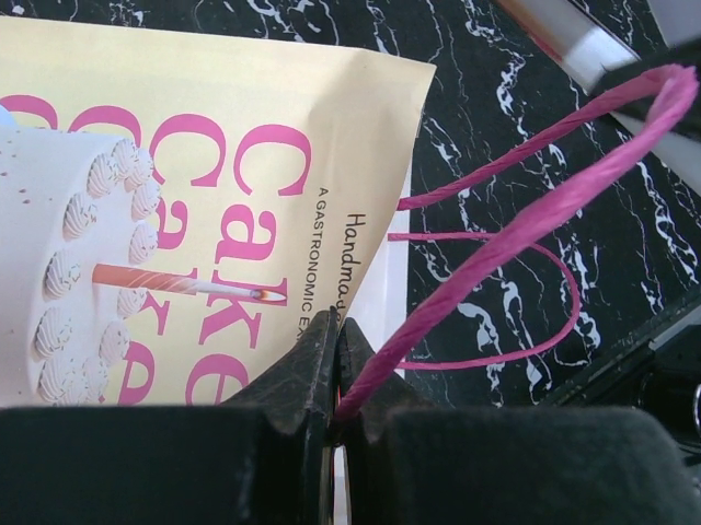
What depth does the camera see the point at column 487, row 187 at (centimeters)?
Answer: Close to 43.0 cm.
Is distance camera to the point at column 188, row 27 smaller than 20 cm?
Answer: No.
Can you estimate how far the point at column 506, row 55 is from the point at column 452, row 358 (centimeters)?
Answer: Around 29.3 cm, point to point.
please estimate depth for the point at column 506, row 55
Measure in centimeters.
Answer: Looks like 45.6 cm.
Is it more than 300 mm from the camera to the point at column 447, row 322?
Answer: Yes.
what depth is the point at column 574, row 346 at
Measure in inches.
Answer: Estimated at 17.5 in.
